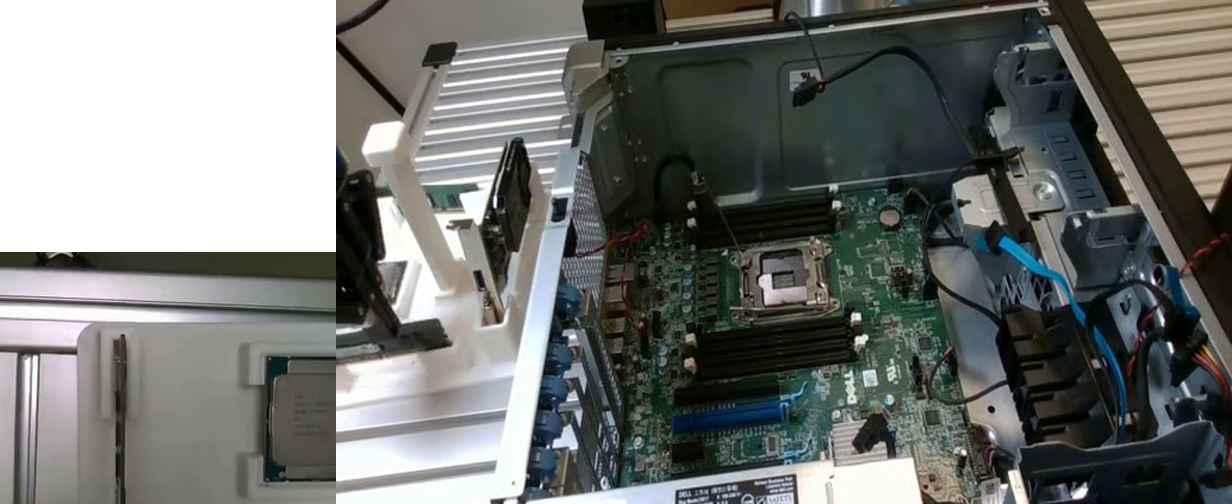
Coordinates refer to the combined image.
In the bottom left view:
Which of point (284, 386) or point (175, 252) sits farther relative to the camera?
point (175, 252)

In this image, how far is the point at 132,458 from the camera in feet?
0.626

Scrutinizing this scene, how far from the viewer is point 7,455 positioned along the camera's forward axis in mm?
190

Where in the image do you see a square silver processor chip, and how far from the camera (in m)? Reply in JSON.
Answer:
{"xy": [319, 420], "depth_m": 0.191}

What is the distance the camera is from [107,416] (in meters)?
0.167

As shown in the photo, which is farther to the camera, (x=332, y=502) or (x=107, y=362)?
(x=332, y=502)

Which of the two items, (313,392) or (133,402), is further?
(313,392)

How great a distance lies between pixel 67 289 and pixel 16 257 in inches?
36.36

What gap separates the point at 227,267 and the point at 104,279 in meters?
0.956

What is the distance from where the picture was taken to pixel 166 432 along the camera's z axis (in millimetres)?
194

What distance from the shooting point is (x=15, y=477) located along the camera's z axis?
190 millimetres

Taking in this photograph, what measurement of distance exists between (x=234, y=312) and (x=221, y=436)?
0.056m

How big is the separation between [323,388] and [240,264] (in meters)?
0.975

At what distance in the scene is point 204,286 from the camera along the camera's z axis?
20.5 cm

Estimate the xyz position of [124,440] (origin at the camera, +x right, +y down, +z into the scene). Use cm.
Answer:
(-1.7, 2.4, 17.4)

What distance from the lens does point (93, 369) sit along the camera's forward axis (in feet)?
0.599

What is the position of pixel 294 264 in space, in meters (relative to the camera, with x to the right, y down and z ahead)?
(0.295, -0.268, 1.146)

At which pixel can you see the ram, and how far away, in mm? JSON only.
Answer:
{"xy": [120, 449], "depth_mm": 173}

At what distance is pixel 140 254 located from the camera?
1.076 m
